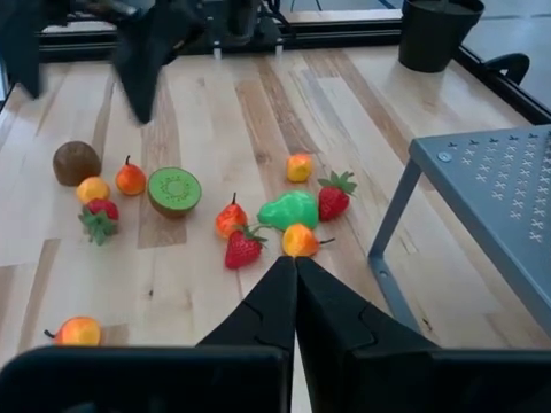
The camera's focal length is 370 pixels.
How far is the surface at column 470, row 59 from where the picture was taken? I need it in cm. Approximately 64.1 centimeters
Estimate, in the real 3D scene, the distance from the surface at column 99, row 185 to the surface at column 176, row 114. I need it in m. Approximately 0.181 meters
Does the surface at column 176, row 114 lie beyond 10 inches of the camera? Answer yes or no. Yes
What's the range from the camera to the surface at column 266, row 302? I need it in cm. Approximately 7.4 centimeters
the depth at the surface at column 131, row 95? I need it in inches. Approximately 9.4 inches
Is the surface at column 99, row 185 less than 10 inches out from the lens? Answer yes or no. No
